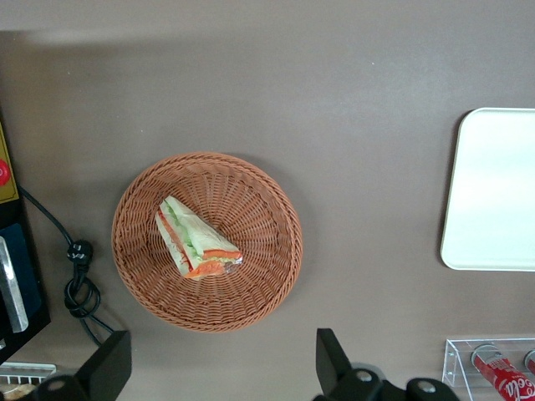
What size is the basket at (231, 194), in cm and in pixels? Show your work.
Real size: about 28.8 cm
Opposite edges: (112, 241), (302, 241)
Size in the image = 302 - 112 = 190 px
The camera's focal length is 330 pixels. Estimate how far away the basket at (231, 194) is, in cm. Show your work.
Distance = focal length * real size / size in the image = 330 * 28.8 / 190 = 50.0 cm
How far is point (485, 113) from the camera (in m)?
0.499
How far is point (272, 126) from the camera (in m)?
0.509
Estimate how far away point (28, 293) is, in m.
0.523
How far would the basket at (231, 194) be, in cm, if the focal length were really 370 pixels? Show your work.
Distance = focal length * real size / size in the image = 370 * 28.8 / 190 = 56.1 cm
